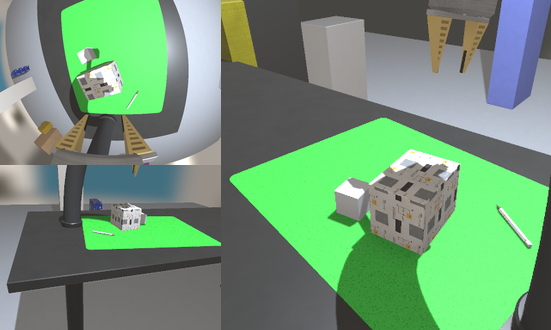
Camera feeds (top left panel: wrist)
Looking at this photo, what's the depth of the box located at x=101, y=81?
Roughly 0.245 metres.
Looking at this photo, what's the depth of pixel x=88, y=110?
Roughly 0.415 metres.
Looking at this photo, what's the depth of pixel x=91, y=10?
Roughly 0.247 metres.
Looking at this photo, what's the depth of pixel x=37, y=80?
Roughly 1.637 metres.
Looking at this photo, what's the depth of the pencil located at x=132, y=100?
Roughly 0.338 metres.
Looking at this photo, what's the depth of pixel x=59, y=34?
Roughly 0.303 metres.
